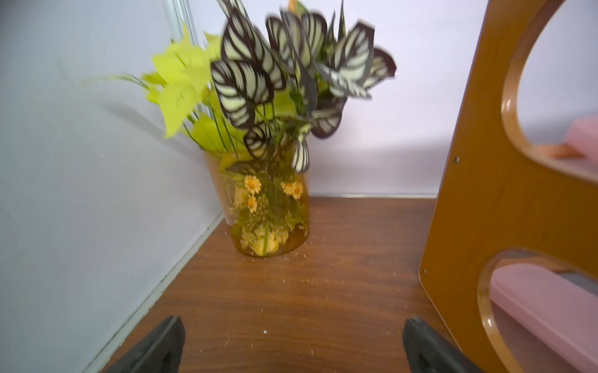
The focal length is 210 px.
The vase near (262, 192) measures 14 centimeters across.
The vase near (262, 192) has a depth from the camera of 31 centimeters.
